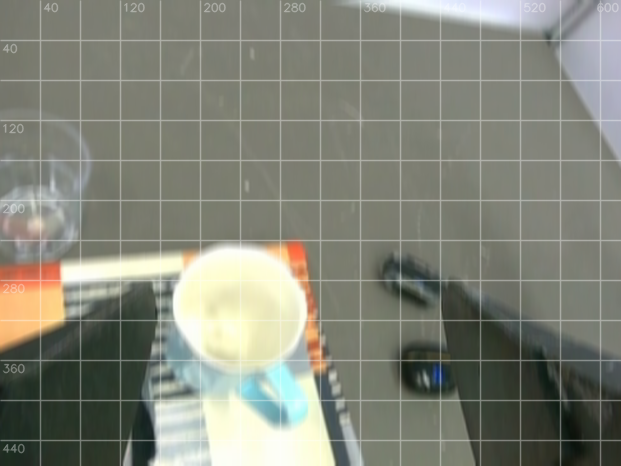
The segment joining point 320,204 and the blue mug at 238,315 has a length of 18.4 centimetres.
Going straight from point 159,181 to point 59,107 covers 11.8 centimetres.
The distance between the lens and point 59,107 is 45.2 centimetres.
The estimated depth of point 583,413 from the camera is 7.7 centimetres.
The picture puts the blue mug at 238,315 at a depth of 35.9 centimetres.
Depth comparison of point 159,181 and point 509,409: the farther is point 159,181.
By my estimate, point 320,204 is 50.8 centimetres from the camera.
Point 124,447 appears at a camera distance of 12.5 centimetres.
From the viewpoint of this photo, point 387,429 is 41.9 centimetres away.
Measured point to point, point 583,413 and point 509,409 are 2.8 centimetres apart.
